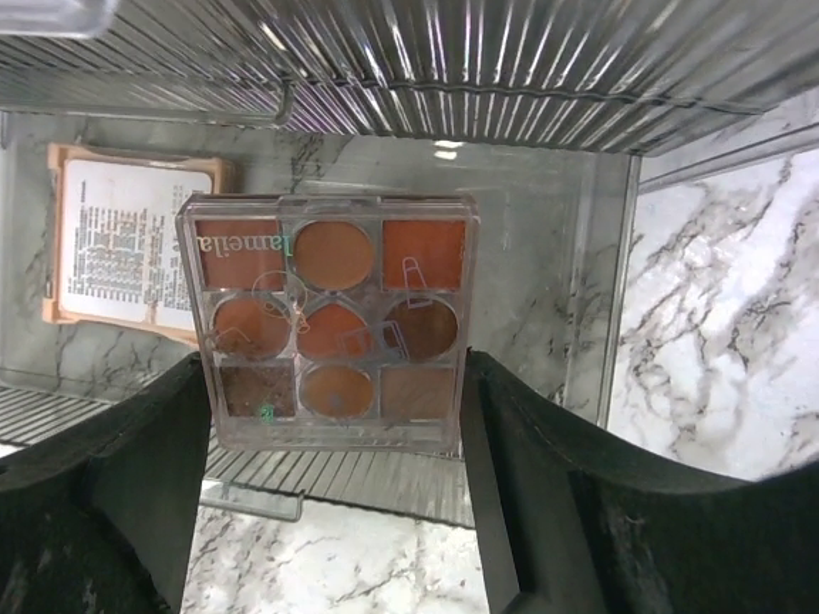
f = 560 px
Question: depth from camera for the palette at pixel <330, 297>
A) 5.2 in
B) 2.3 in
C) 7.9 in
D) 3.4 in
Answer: A) 5.2 in

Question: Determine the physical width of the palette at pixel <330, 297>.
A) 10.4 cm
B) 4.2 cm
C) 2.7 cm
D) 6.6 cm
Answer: D) 6.6 cm

